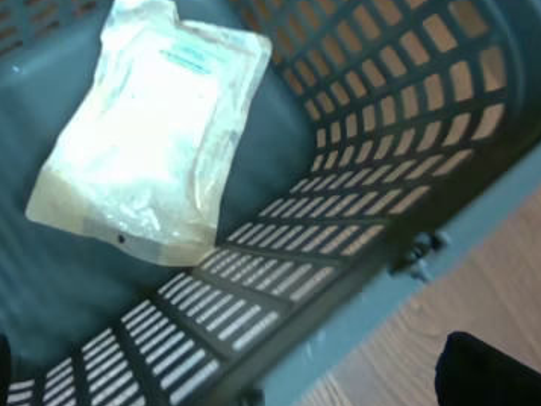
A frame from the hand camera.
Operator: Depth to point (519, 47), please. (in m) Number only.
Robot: 0.276
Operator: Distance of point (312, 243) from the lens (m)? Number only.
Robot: 0.301
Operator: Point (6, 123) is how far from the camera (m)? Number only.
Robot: 0.389
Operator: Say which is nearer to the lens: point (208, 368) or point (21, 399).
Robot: point (208, 368)
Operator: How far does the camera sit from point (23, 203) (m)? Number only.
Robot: 0.388
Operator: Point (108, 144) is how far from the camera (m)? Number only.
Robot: 0.391
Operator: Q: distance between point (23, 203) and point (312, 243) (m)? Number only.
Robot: 0.246
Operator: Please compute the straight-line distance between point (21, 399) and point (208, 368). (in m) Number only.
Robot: 0.193
